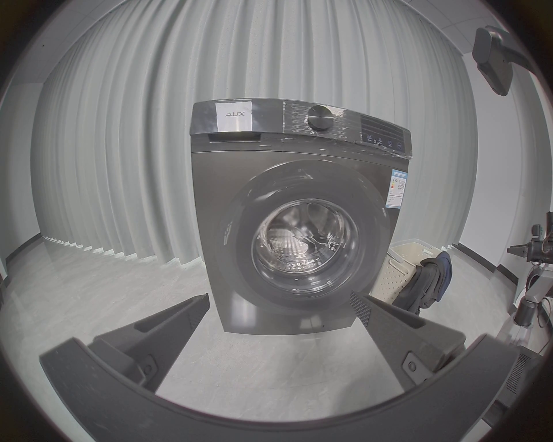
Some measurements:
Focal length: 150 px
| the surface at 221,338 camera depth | 53.9 centimeters |
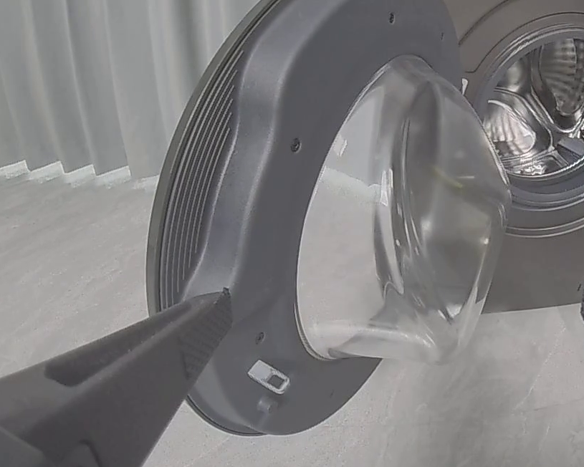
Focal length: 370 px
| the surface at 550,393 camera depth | 60.8 centimeters |
